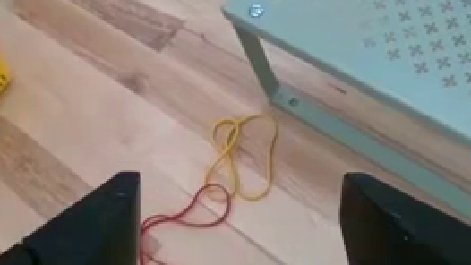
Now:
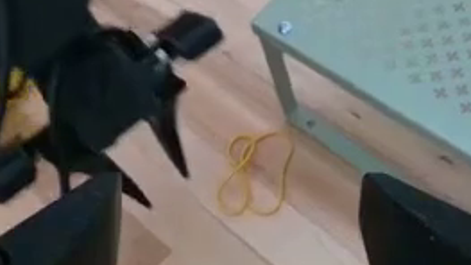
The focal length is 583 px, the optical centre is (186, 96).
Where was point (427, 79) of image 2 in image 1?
[406, 54]
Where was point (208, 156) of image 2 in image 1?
[191, 144]
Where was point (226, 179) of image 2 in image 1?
[212, 166]
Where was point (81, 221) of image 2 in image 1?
on the gripper
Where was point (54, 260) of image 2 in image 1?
on the gripper
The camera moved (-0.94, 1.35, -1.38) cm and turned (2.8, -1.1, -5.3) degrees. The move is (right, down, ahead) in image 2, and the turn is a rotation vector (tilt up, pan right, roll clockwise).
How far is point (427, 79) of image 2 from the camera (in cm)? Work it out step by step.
In image 1: (406, 54)
Lens distortion: small
Corrected for the turn = (406, 54) rotated by (-2.8, 1.1, 5.3) degrees = (420, 103)
Disparity in y = 103 - 79 = 24 px
Pixels from centre = 103 - 96 = 7 px
Depth = (focal length * move down - pixels from centre * move ahead) / disparity = (583 * 1.35 - 7 * (-1.38)) / 24 = (787.05 - (-9.66)) / 24 = 796.71 / 24 = 33.2 cm
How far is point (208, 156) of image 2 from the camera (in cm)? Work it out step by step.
In image 1: (191, 144)
Lens distortion: small
Corrected for the turn = (191, 144) rotated by (-2.8, 1.1, 5.3) degrees = (196, 174)
Disparity in y = 174 - 156 = 18 px
Pixels from centre = 174 - 96 = 78 px
Depth = (focal length * move down - pixels from centre * move ahead) / disparity = (583 * 1.35 - 78 * (-1.38)) / 18 = (787.05 - (-107.64)) / 18 = 894.69 / 18 = 49.7 cm
